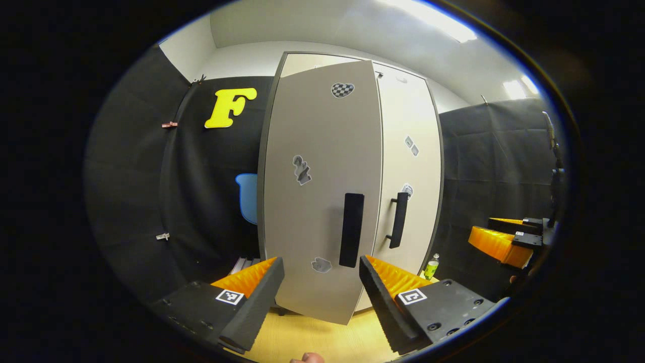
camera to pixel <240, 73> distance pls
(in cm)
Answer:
Approximately 82.9cm.
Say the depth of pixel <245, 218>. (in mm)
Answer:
Roughly 866mm.
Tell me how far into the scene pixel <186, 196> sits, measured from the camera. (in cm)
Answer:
I'd say 69.6cm.
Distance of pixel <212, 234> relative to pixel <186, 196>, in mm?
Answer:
Around 304mm, point to point.
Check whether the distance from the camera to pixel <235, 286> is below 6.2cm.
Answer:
no
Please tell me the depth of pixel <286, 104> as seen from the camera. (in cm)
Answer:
Looks like 37.8cm.
